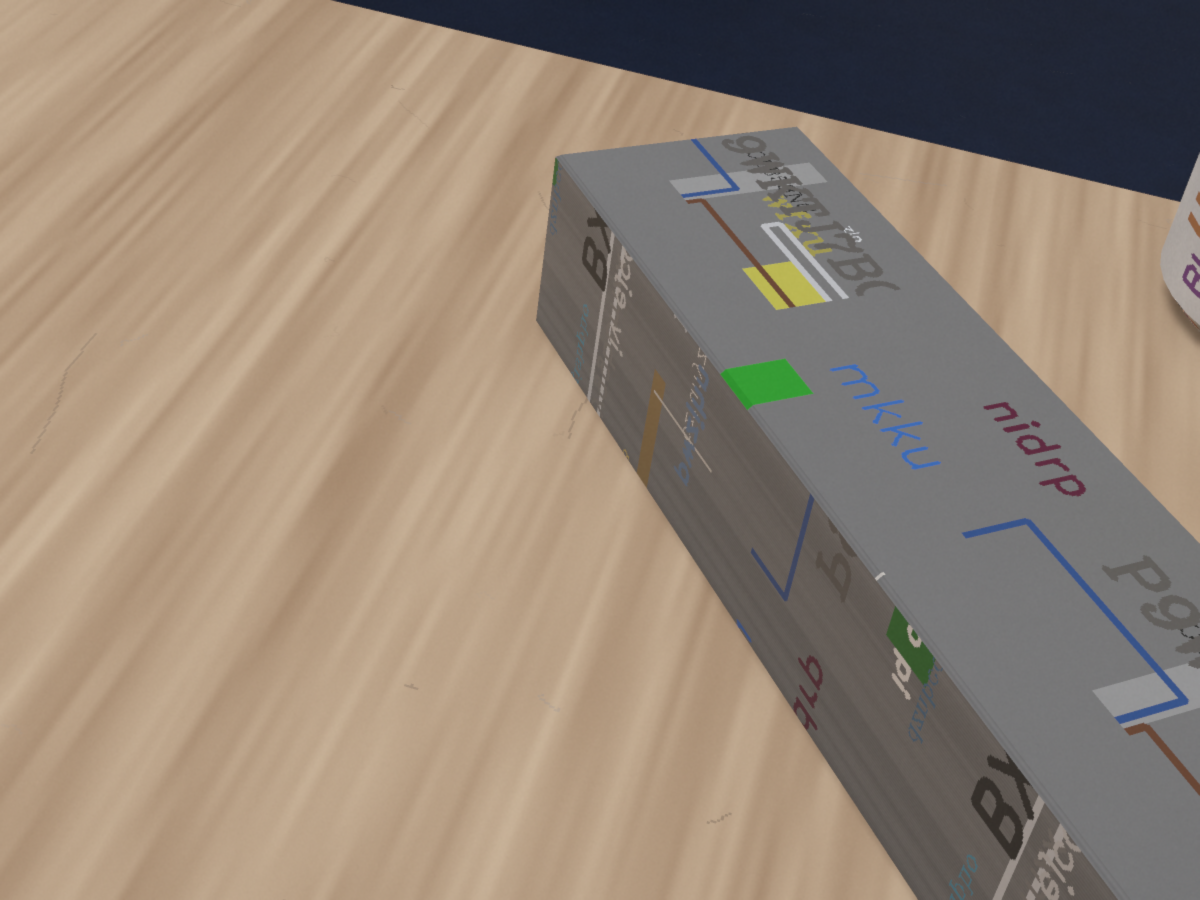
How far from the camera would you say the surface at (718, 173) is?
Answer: Roughly 30.1 cm from the viewpoint.
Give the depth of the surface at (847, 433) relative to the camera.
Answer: Close to 24.8 cm.
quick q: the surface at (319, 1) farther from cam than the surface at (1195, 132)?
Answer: No.
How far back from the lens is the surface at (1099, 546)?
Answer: 23.6 cm from the camera.
